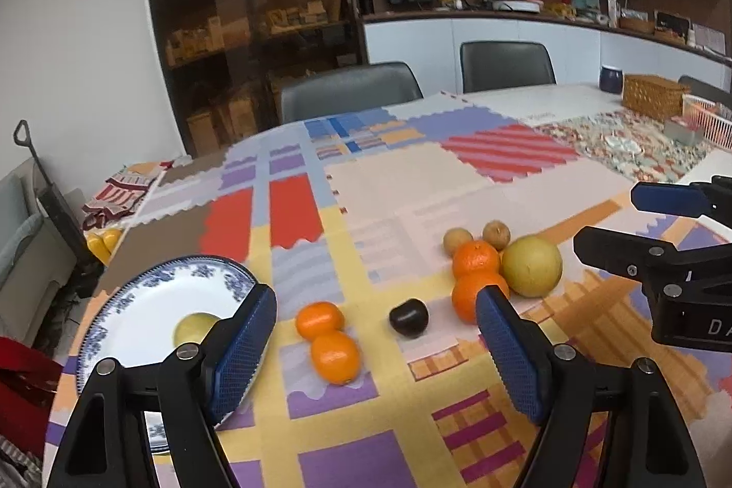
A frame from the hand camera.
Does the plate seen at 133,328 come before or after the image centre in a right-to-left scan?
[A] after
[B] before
[A]
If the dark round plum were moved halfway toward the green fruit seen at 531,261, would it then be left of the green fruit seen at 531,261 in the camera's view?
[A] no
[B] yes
[B]
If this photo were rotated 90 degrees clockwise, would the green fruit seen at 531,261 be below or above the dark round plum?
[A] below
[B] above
[A]
